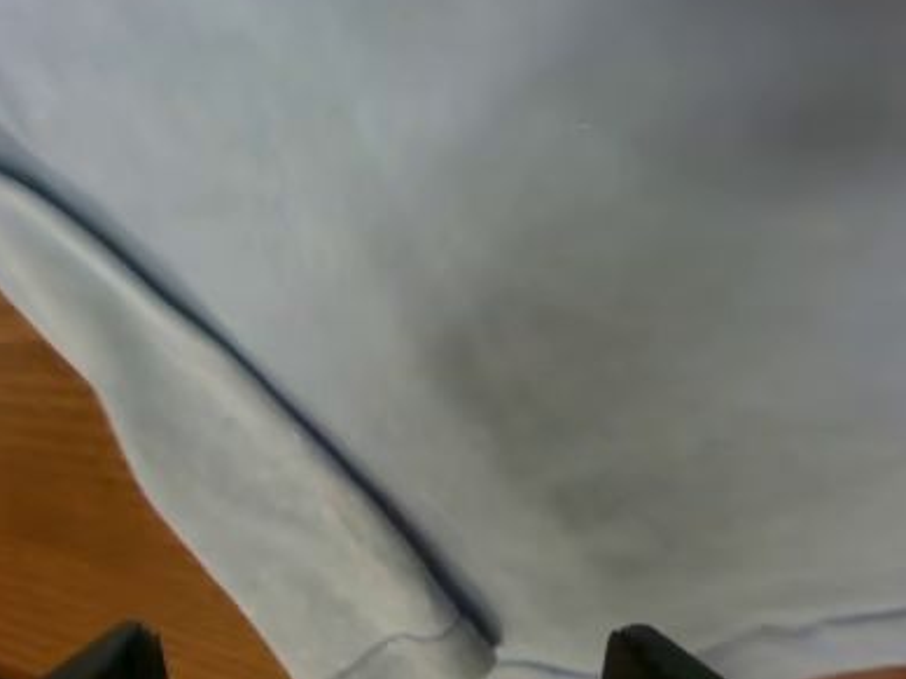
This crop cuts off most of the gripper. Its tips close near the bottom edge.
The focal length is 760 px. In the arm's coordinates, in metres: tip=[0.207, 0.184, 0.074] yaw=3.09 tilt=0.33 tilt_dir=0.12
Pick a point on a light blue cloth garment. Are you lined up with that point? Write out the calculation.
Light blue cloth garment: at (577, 285)
Spot straight below the gripper: (513, 367)
Gap right in the picture ≈ 0.011 m
Gap up in the picture ≈ 0.022 m
Picture right, in the arm's axes = (cos(yaw), sin(yaw)) = (cos(3.09), sin(3.09)) = (-0.999, 0.052)
Picture up, in the arm's axes = (-sin(yaw), cos(yaw)) = (-0.052, -0.999)
Move = gap right × picture right + gap up × picture up = 0.011 × (-0.999, 0.052) + 0.022 × (-0.052, -0.999) = (-0.012, -0.021) m
Goal = tip + move = (0.207, 0.184) + (-0.012, -0.021) = (0.195, 0.163) m
Length of the move = √((-0.012)² + (-0.021)²) = 0.024 m
Lined up (within 0.02 m)? 0.024 ≥ 0.02, so no
